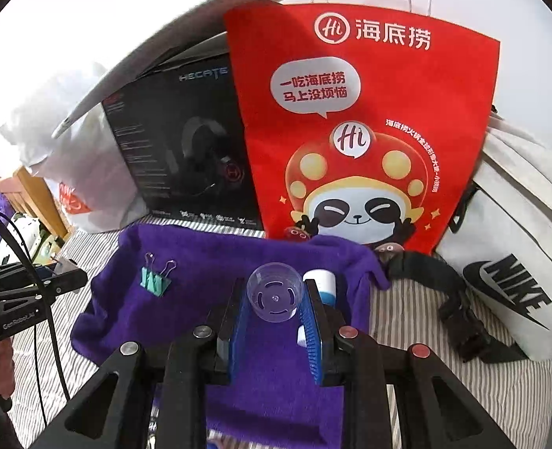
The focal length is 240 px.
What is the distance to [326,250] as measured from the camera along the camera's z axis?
261 millimetres

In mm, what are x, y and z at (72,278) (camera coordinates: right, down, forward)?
(-189, 50, 162)

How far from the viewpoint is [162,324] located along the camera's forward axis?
0.248m

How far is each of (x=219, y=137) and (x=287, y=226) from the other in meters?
0.128

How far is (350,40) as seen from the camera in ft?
0.445

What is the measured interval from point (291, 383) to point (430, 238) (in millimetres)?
223

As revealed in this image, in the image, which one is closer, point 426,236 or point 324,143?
point 324,143

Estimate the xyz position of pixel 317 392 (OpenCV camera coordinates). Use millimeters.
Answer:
(39, 158, 186)

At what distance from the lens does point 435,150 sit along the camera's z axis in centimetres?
17.4

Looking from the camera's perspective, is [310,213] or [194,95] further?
[310,213]

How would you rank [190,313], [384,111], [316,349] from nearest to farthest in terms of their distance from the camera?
[316,349] < [384,111] < [190,313]

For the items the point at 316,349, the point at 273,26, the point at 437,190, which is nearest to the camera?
the point at 316,349

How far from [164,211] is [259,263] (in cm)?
19.4

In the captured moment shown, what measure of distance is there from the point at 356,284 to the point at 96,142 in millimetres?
401

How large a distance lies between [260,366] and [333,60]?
27.9 centimetres

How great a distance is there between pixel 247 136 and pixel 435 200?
20.1 centimetres

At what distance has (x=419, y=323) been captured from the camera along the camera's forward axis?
0.719 feet

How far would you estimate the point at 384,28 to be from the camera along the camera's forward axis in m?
0.120

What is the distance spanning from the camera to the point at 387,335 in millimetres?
219

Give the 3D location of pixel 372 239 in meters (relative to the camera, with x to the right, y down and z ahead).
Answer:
(0.112, 0.018, 0.265)

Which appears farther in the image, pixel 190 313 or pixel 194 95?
pixel 190 313

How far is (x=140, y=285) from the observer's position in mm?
287

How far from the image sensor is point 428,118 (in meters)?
0.159
